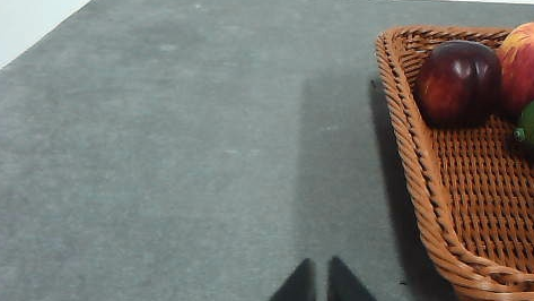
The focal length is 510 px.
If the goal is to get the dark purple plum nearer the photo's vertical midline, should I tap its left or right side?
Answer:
right
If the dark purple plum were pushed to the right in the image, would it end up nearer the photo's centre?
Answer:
no
